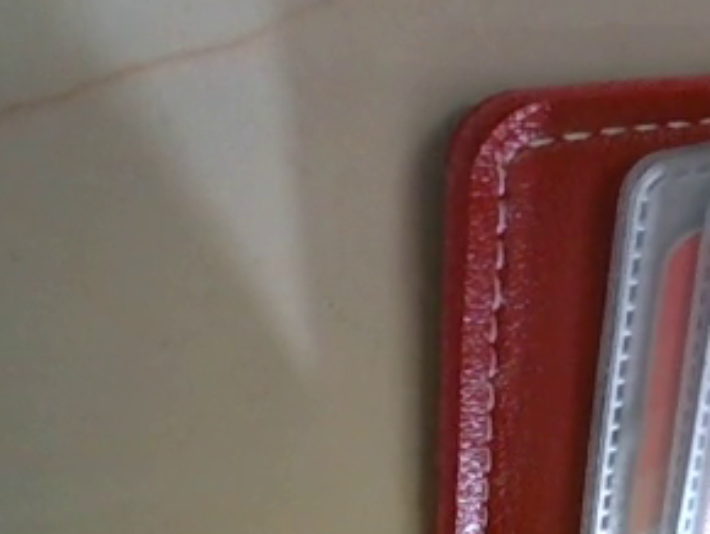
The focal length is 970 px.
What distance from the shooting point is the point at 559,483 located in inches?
3.18

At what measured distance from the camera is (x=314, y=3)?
0.206 ft

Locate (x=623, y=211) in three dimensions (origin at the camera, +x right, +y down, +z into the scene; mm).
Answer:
(21, -4, 73)

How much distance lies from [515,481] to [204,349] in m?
0.03

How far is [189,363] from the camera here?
6.8 cm

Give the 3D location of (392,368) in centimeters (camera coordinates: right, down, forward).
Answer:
(0.3, 0.8, 7.5)

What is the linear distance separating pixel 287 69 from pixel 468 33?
0.01 metres

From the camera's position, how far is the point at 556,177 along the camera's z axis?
71mm

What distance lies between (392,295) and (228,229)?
1.4 centimetres

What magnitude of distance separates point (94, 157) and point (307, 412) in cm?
2.4

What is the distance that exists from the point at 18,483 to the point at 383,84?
1.44 inches

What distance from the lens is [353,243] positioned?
2.74 inches

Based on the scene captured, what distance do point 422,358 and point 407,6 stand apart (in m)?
0.03

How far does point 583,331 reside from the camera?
0.08m

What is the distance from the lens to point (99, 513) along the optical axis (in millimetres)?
70

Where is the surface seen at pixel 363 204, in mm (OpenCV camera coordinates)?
(1, -4, 69)

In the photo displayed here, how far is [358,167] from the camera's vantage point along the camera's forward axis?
6.8 cm

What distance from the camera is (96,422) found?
67 mm
